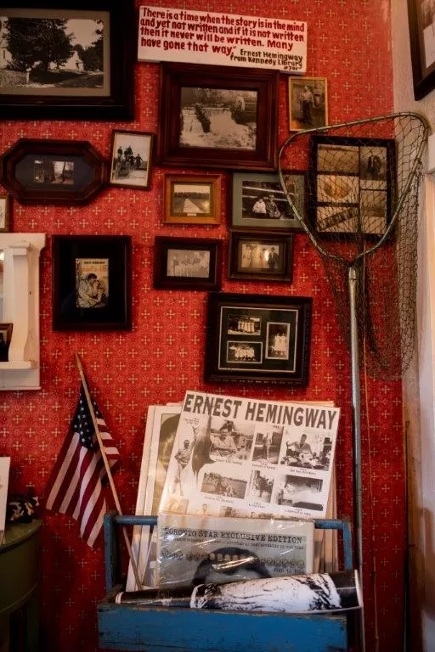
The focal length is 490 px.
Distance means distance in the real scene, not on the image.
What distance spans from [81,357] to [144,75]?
51.9 inches

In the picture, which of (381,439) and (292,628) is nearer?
(292,628)

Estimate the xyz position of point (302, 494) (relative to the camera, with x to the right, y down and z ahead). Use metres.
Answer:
(0.33, 0.66, 1.94)

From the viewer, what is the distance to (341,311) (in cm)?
218

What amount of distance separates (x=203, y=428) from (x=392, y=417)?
0.89 metres

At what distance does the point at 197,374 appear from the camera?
222 cm

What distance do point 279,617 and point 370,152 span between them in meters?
1.92

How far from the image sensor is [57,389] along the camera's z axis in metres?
2.17

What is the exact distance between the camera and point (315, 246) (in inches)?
79.0

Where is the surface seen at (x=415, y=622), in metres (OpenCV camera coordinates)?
(0.86, 1.28, 2.14)

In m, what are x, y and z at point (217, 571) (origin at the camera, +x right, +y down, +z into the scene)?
(0.00, 0.87, 1.75)

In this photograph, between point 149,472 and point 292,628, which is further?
point 149,472

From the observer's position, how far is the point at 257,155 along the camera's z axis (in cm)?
225

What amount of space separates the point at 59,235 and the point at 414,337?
1.62 meters

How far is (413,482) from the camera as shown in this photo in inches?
85.7

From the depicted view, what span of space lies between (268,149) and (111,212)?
0.76 metres

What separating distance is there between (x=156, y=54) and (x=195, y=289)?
1079 millimetres

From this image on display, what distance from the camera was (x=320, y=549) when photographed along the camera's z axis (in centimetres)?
193

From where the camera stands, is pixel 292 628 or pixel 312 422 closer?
pixel 292 628

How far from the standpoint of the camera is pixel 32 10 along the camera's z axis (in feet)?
7.30

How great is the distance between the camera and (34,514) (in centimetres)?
205
